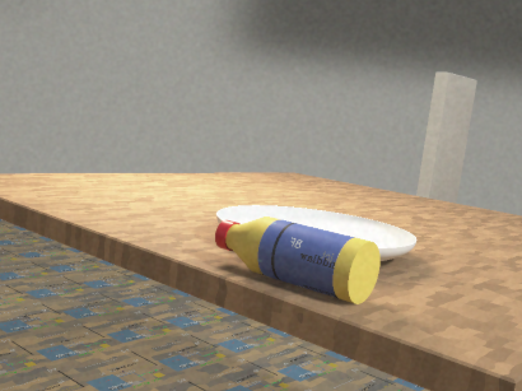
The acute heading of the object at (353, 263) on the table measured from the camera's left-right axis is 37°.
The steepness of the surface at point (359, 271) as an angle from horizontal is 90°.
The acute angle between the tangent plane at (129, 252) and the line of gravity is 1°.
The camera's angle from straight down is 82°.
